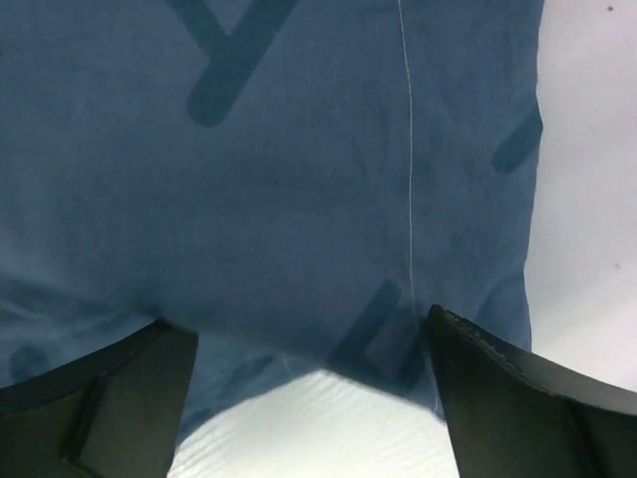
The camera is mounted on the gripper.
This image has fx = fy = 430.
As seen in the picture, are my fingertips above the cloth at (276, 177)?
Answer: no
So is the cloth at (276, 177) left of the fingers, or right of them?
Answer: left
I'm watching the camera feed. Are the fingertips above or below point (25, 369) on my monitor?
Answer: above
